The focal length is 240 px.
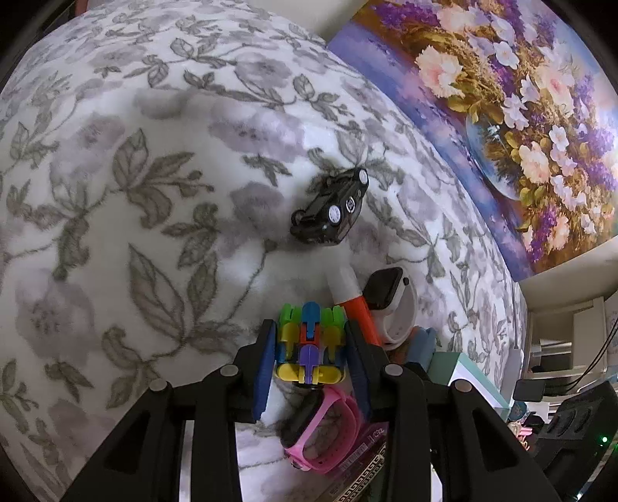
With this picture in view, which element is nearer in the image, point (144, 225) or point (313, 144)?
point (144, 225)

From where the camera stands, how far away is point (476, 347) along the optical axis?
0.246 m

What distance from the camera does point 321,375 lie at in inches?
4.23

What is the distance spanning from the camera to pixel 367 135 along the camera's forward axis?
0.726ft

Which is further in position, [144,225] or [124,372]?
[144,225]

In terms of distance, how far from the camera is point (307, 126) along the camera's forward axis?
0.546 feet

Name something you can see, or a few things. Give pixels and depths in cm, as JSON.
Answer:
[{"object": "multicoloured block toy", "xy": [309, 340], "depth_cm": 11.3}, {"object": "floral blanket", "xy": [116, 193], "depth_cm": 10.6}, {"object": "orange-and-white marker", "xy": [353, 301], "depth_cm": 14.3}]

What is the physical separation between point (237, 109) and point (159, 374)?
0.182 meters

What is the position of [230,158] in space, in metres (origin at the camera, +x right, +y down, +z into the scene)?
(-0.054, -0.075, 0.147)

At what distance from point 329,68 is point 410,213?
221 millimetres

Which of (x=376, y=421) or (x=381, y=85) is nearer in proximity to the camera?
(x=376, y=421)

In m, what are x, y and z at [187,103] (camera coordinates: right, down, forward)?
(-0.088, -0.118, 0.127)

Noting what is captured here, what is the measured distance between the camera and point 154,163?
0.395ft

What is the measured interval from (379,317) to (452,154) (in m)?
0.314

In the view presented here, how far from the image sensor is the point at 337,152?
0.188 meters

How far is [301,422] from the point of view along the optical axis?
12.0 centimetres

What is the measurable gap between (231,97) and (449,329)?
31.1cm

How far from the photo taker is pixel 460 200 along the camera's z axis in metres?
0.298
